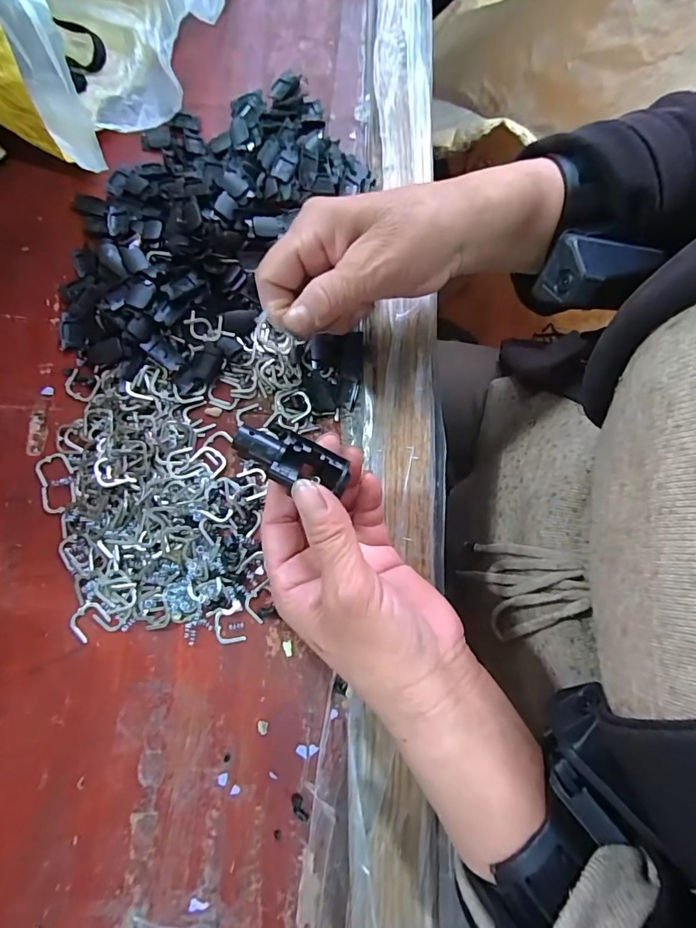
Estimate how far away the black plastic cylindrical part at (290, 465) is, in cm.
20.4
